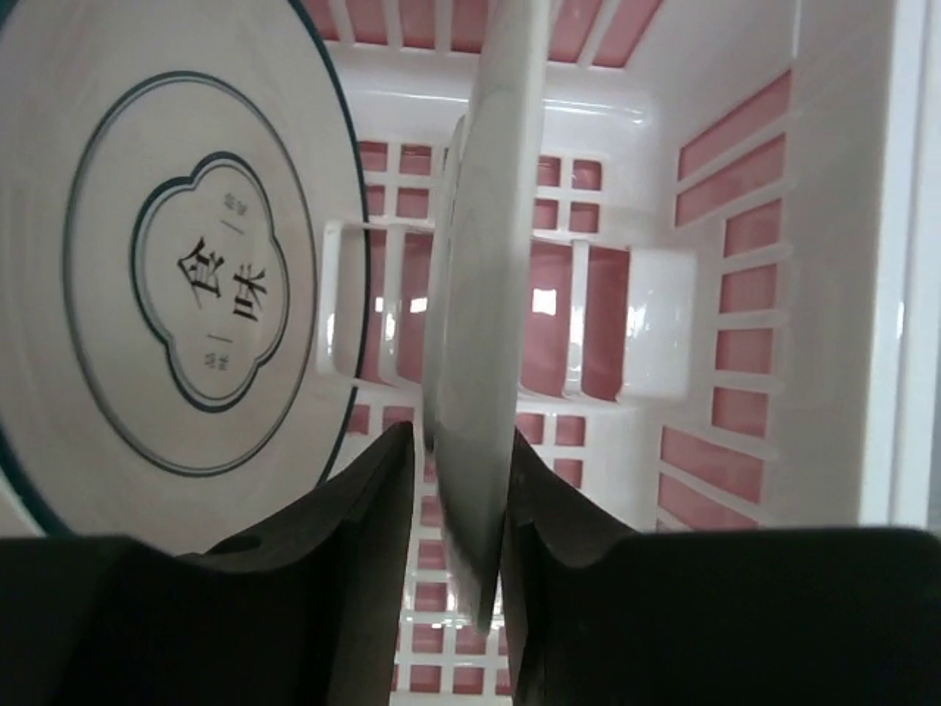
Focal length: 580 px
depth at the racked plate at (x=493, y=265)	0.10 m
